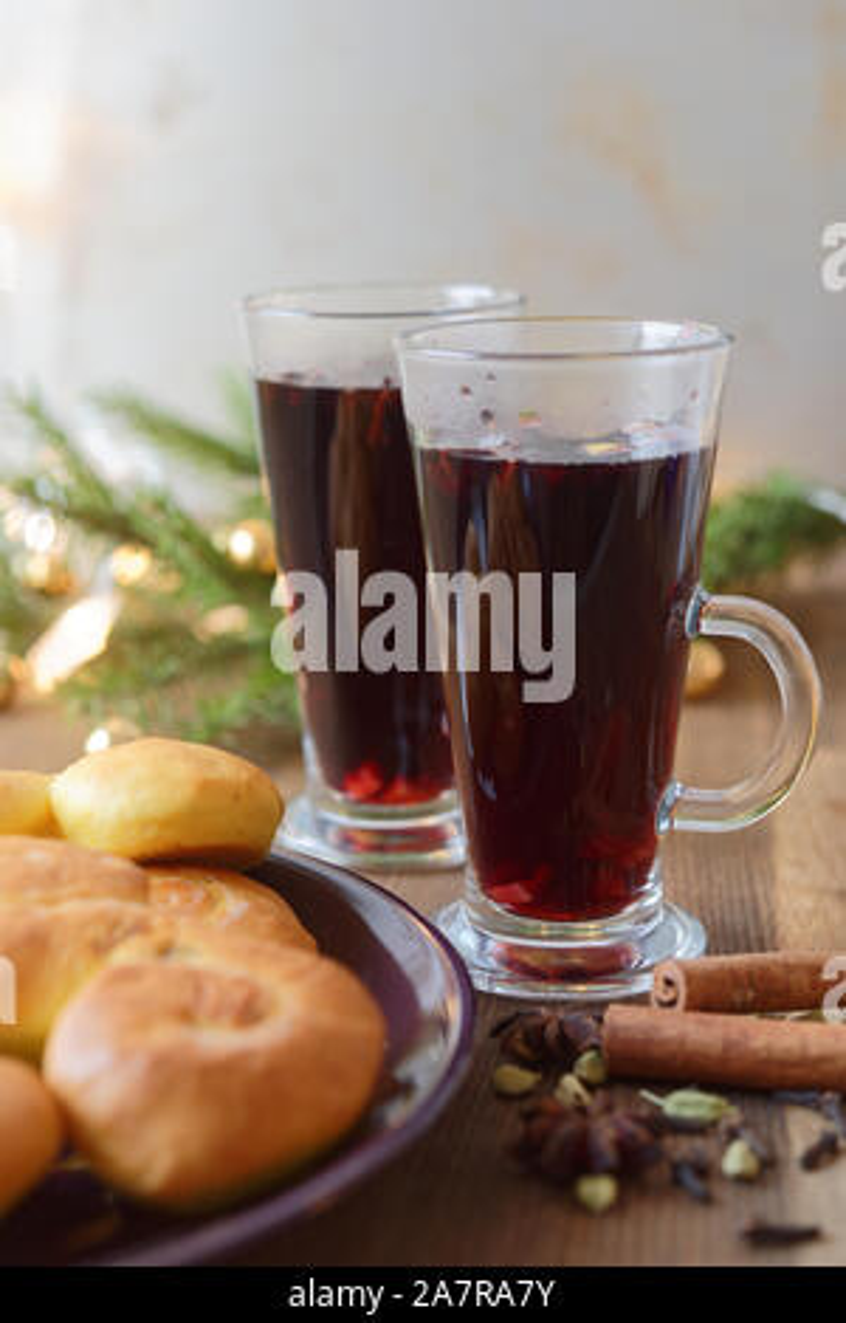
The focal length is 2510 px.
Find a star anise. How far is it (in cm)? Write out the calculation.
Location: (585, 1141)
Endpoints: (517, 1138), (658, 1146)
Size in the image = sqrt((658 - 517)^2 + (1146 - 1138)^2) = 141 px
Actual size: about 2.7 cm
Depth = focal length * actual size / size in the image = 2510 * 2.7 / 141 = 48.1 cm
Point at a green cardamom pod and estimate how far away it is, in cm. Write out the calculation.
Location: (692, 1107)
Endpoints: (641, 1095), (734, 1112)
Size in the image = sqrt((734 - 641)^2 + (1112 - 1095)^2) = 95 px
Actual size: about 1.9 cm
Depth = focal length * actual size / size in the image = 2510 * 1.9 / 95 = 50.2 cm
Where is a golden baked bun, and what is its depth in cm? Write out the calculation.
Location: (212, 1064)
Endpoints: (57, 1095), (384, 1031)
Size in the image = sqrt((384 - 57)^2 + (1095 - 1031)^2) = 333 px
Actual size: about 6.0 cm
Depth = focal length * actual size / size in the image = 2510 * 6.0 / 333 = 45.2 cm
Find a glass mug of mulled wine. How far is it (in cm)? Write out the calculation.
Location: (579, 636)
Endpoints: (562, 320), (596, 991)
Size in the image = sqrt((596 - 562)^2 + (991 - 320)^2) = 672 px
Actual size: about 14.8 cm
Depth = focal length * actual size / size in the image = 2510 * 14.8 / 672 = 55.3 cm
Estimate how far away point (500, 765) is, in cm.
56.4
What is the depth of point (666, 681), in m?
0.561
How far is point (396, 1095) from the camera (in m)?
0.468
